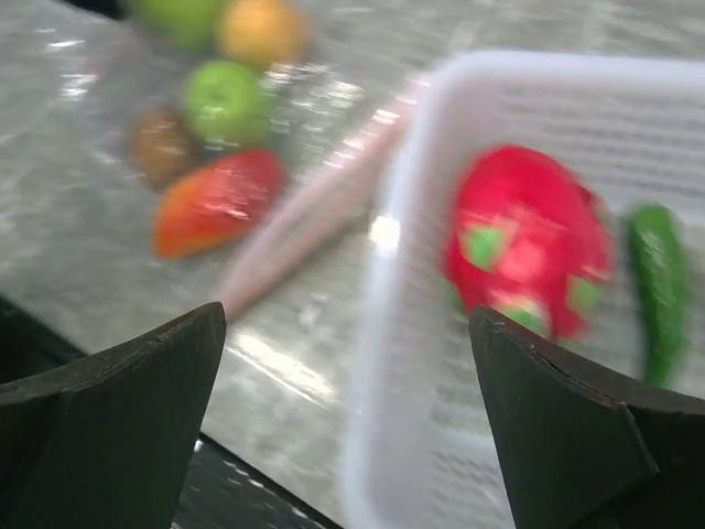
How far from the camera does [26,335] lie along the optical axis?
0.369 metres

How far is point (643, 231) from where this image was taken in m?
0.286

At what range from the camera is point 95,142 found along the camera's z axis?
15.33 inches

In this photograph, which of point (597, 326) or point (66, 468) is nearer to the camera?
point (66, 468)

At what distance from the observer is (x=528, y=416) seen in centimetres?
10.2

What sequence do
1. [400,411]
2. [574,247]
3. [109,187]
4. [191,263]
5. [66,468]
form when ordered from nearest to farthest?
[66,468]
[574,247]
[400,411]
[191,263]
[109,187]

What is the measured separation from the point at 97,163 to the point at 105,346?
0.163 m

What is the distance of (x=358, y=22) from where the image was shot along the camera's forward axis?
1.200ft

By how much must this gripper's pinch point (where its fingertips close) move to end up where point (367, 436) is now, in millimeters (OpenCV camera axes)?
(9, 70, 71)

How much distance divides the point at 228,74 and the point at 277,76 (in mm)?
54

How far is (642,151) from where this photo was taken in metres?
0.262

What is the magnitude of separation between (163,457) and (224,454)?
9.65 inches

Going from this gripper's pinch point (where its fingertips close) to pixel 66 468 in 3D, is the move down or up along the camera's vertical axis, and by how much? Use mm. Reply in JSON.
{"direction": "down", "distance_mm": 17}

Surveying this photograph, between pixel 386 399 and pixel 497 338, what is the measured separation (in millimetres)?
131

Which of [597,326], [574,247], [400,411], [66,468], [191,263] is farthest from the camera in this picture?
[191,263]

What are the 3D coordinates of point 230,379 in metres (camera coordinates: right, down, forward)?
(-0.101, 0.091, 0.336)

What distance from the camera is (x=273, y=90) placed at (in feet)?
1.207

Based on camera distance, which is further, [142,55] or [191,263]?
[142,55]

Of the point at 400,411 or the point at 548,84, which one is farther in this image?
the point at 400,411

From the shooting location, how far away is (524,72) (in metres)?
0.230

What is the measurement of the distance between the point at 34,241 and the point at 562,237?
0.427m

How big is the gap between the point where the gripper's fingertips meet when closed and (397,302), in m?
0.085

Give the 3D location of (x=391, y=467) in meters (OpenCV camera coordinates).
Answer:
(0.018, 0.122, 0.256)

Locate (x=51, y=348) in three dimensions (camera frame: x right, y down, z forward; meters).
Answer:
(-0.263, 0.073, 0.364)

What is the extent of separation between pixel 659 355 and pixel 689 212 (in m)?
0.105

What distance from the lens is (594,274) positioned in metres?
0.225

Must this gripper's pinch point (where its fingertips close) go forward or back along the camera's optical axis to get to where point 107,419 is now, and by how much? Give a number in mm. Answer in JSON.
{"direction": "back", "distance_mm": 65}
